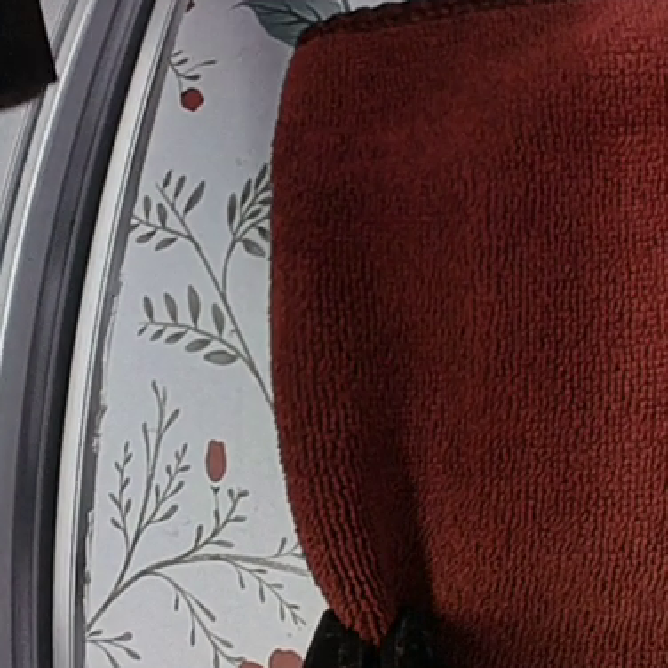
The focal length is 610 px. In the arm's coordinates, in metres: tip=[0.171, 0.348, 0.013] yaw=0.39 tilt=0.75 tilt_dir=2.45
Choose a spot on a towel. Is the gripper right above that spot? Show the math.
Towel: at (601, 228)
Where the gripper would land: (373, 630)
Error right in the picture ≈ 0.041 m
Error up in the picture ≈ 0.063 m
Picture right, in the arm's axes = (cos(yaw), sin(yaw)) = (cos(0.39), sin(0.39)) = (0.925, 0.380)
Picture up, in the arm's axes = (-sin(yaw), cos(yaw)) = (-0.380, 0.925)
Move = error right · picture right + error up · picture up = 0.041 · (0.925, 0.380) + 0.063 · (-0.380, 0.925) = (0.014, 0.074) m
Target = tip + move = (0.171, 0.348) + (0.014, 0.074) = (0.185, 0.422) m
Distance to move = √(0.014² + 0.074²) = 0.075 m
Lined up (within 0.02 m)? 0.075 ≥ 0.02, so no
